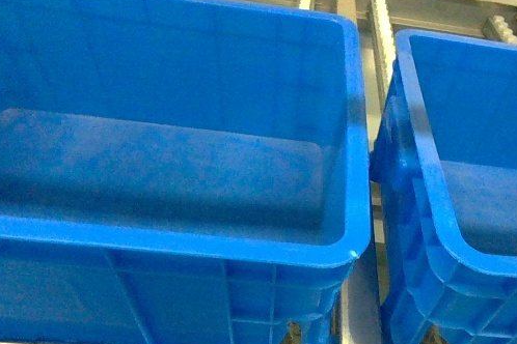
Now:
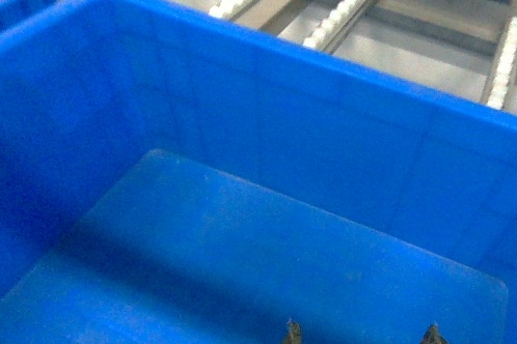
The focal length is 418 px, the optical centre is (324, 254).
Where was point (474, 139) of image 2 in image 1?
[248, 27]
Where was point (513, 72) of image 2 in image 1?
hidden
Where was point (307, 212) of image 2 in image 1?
[157, 130]
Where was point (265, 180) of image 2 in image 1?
[115, 113]
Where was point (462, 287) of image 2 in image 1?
[286, 154]
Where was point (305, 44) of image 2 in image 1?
hidden
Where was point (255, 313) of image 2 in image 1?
[130, 200]
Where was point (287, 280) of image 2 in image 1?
[150, 175]
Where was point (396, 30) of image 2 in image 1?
hidden
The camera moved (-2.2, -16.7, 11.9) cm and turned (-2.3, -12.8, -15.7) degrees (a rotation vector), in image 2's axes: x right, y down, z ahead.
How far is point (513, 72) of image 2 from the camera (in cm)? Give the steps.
Match in image 1: hidden, so can't triangulate
Depth ≈ 66.9 cm
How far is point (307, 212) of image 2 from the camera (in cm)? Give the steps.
Match in image 1: (157, 130)
Lens distortion: small
Corrected for the turn = (157, 130) rotated by (2.3, 12.8, 15.7) degrees = (295, 92)
Shift in y = 92 - 212 = -120 px
Pixels from centre = 92 - 254 = -162 px
Depth = (focal length · move down - pixels from centre · move ahead) / shift = (418 · (-16.7) - (-162) · 11.9) / (-120) = (-6980.6 - (-1927.8)) / (-120) = -5052.8 / (-120) = 42.1 cm
